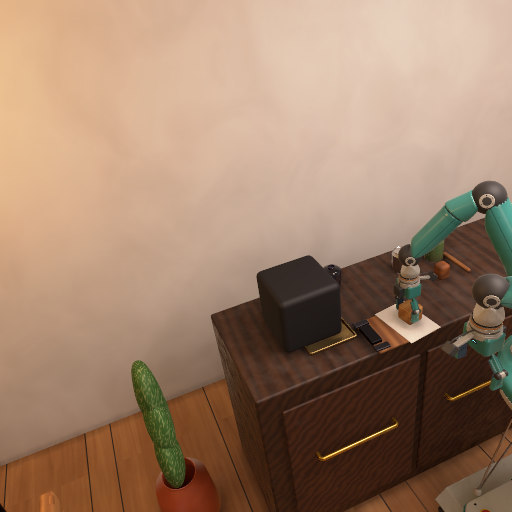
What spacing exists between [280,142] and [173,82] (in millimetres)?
538

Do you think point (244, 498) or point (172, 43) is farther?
point (244, 498)

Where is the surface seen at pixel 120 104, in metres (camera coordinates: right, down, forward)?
(-0.509, -0.569, 1.787)

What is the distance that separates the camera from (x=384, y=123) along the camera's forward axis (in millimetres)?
2264

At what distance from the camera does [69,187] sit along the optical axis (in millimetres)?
1862

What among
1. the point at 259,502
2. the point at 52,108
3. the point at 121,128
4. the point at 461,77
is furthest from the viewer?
the point at 461,77

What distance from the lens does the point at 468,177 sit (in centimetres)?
263.9

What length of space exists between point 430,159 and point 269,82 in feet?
3.344

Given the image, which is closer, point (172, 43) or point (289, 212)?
point (172, 43)

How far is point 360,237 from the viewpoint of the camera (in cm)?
255.3

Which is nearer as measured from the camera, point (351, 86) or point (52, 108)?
point (52, 108)

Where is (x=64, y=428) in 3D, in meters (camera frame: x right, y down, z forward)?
(-0.976, 0.880, 2.424)

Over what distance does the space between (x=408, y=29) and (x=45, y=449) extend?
266.5cm

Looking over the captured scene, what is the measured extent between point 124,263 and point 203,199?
17.75 inches

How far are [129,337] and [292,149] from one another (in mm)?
1183

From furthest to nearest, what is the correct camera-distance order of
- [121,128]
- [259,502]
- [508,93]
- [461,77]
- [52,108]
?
[508,93], [461,77], [259,502], [121,128], [52,108]

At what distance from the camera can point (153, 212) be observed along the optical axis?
204.3 centimetres

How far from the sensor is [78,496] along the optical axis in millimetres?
2194

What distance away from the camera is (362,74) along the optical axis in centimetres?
209.9

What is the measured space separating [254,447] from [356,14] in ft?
5.841

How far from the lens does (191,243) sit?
2.185 m

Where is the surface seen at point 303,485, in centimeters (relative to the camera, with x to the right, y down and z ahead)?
(17.4, 84.0, 174.1)

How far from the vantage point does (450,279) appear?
1.813 metres
